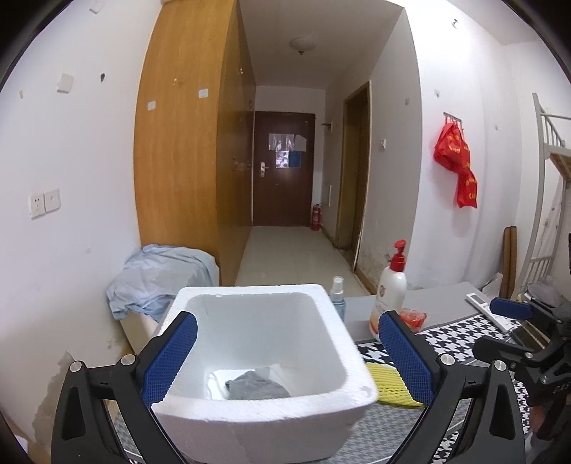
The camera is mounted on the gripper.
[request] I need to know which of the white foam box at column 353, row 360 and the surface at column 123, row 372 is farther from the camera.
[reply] the white foam box at column 353, row 360
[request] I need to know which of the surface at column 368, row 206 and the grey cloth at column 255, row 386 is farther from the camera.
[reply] the surface at column 368, row 206
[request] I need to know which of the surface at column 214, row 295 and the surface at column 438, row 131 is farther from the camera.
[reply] the surface at column 438, row 131
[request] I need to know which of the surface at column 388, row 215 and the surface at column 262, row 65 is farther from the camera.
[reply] the surface at column 262, row 65
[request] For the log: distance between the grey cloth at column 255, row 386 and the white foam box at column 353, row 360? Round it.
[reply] 17 cm
